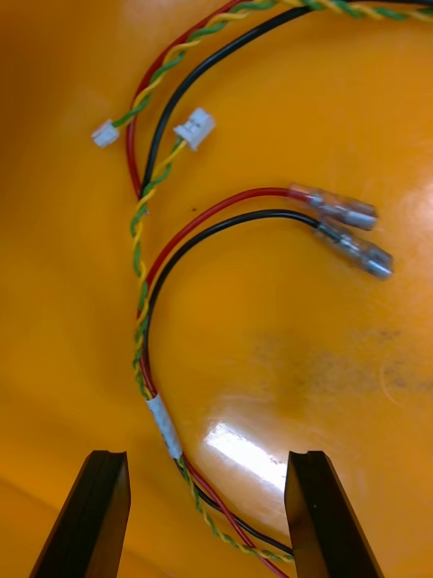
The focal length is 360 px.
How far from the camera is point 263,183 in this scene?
8.8 cm

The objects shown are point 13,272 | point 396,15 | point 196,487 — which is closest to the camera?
point 396,15

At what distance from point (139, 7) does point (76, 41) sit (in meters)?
0.02

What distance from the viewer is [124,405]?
0.12 m

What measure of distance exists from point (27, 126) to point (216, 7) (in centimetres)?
5.2

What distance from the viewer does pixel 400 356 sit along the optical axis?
103 mm

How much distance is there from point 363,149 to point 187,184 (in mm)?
43

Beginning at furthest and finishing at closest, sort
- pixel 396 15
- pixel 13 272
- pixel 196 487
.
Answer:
pixel 196 487, pixel 13 272, pixel 396 15

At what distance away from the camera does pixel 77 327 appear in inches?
4.20

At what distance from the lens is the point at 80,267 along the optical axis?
99 millimetres

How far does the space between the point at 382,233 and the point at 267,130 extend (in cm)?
3.9

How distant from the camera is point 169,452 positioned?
0.398 feet

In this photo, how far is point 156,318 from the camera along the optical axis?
0.340ft

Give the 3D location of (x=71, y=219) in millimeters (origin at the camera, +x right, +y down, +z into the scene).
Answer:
(-37, -19, 95)

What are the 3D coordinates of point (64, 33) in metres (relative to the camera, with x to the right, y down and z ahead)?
(-0.033, -0.058, 0.079)

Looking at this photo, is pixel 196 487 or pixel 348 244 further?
pixel 196 487

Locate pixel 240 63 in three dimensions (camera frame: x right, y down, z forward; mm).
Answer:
(7, -50, 79)

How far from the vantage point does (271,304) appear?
0.10m

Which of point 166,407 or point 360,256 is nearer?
point 360,256

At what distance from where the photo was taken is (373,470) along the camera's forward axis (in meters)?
0.12

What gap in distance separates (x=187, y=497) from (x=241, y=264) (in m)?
0.09

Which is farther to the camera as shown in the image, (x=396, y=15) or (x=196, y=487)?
(x=196, y=487)
